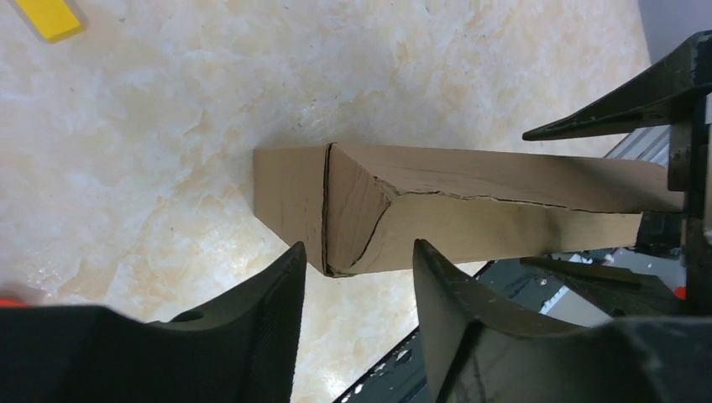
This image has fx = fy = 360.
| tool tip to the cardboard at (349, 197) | 2.2cm. |
